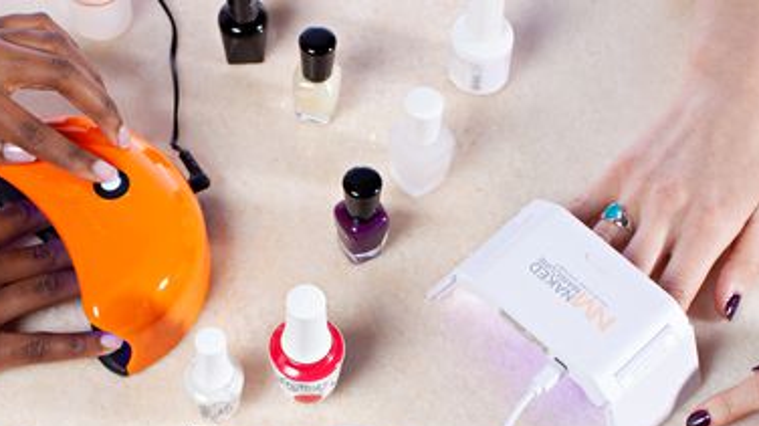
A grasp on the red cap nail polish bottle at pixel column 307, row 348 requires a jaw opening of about 3.8 cm.
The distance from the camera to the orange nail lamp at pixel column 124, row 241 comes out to 91.8 cm.
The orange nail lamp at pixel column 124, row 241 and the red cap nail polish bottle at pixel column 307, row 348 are 10.8 cm apart.
